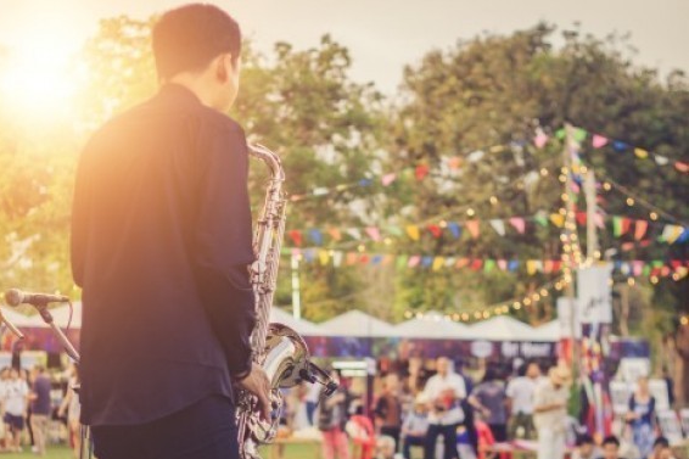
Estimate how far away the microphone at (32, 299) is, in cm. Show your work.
Edge pixels: (4, 293), (68, 302)
True span across the line of sight ≈ 19.6 cm
Apparent span = √((68 − 4)² + (302 − 293)²) = 65 px
Focal length ≈ 1490 px
Depth = focal length × true span / apparent span = 1490 × 19.6 / 65 = 449.3 cm
